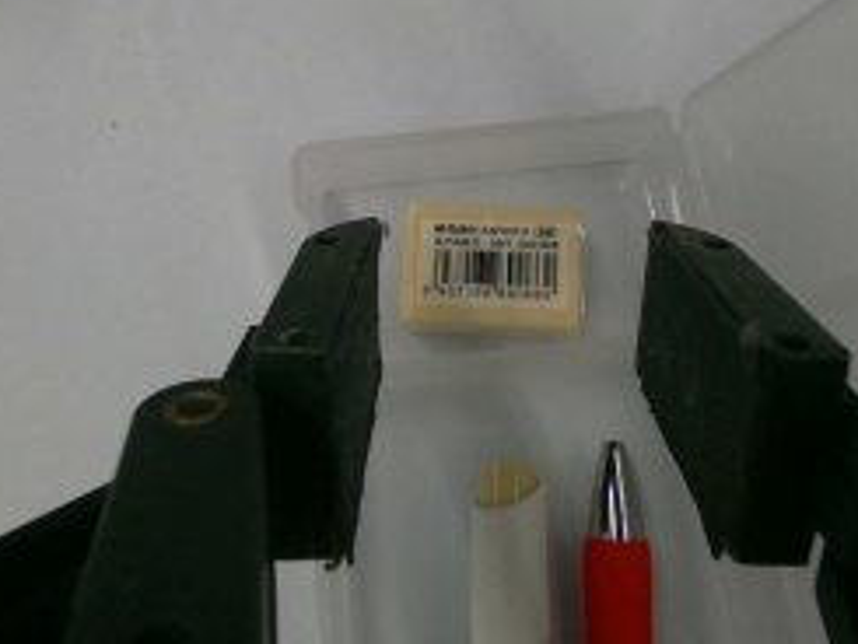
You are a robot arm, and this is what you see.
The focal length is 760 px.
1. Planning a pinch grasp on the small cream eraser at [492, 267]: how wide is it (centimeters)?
Close to 2.3 centimetres.
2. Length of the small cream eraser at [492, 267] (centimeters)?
It comes to about 3.2 centimetres.
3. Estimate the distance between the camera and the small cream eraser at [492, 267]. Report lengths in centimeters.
Roughly 13.9 centimetres.
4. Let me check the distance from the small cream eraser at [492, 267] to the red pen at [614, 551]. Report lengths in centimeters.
Looks like 5.2 centimetres.
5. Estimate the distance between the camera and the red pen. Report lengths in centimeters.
Roughly 12.6 centimetres from the viewpoint.
